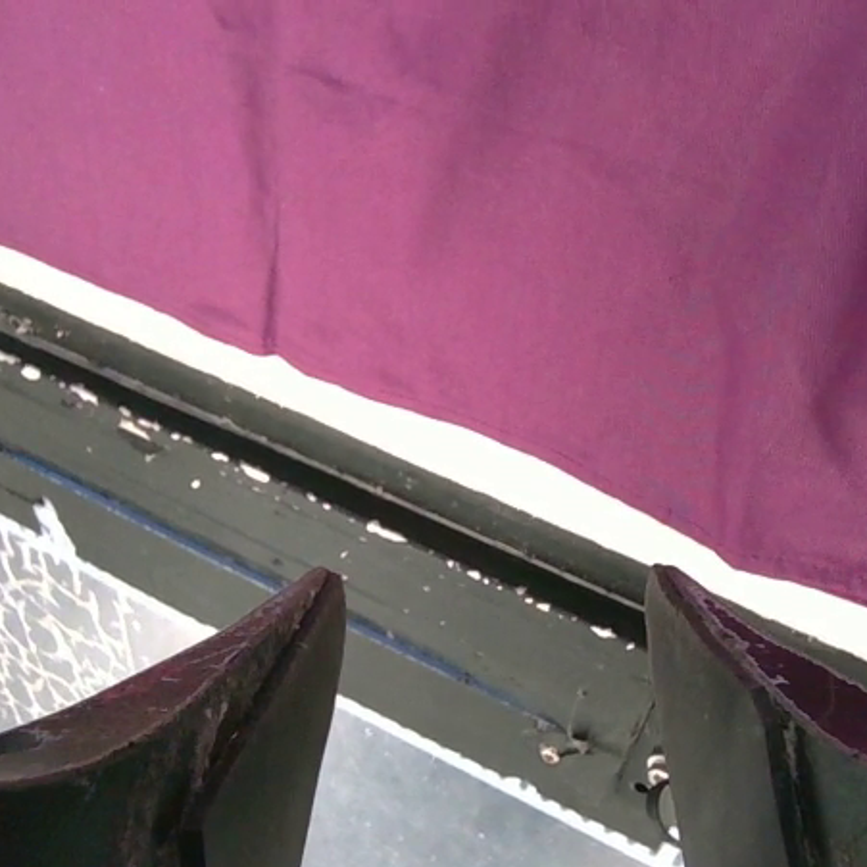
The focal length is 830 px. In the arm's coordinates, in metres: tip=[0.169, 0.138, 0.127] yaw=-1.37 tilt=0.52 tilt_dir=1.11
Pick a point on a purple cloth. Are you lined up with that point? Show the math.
Purple cloth: pixel (858, 268)
Spot straight below the gripper: (663, 345)
Error right in the picture ≈ 0.047 m
Error up in the picture ≈ 0.030 m
Picture right, in the arm's axes = (cos(yaw), sin(yaw)) = (cos(-1.37), sin(-1.37)) = (0.199, -0.980)
Picture up, in the arm's axes = (-sin(yaw), cos(yaw)) = (0.980, 0.199)
Move = error right · picture right + error up · picture up = 0.047 · (0.199, -0.980) + 0.030 · (0.980, 0.199) = (0.039, -0.040) m
Target = tip + move = (0.169, 0.138) + (0.039, -0.040) = (0.208, 0.098) m
Length of the move = √(0.039² + (-0.040)²) = 0.056 m
Lined up (within 0.02 m)? 0.056 ≥ 0.02, so no
